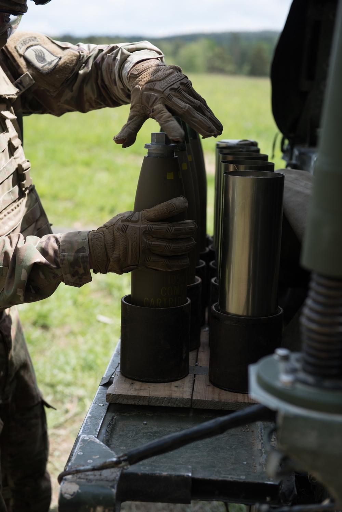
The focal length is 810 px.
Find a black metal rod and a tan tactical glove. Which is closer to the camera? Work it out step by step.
Black metal rod: pixel (179, 439), depth ≈ 118.2 cm
Tan tactical glove: pixel (165, 103), depth ≈ 156.1 cm
Compare the depths: 118.2 < 156.1
Closer to the camera: black metal rod
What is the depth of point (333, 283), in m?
1.034
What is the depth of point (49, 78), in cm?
193.6
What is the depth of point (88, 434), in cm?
139.9
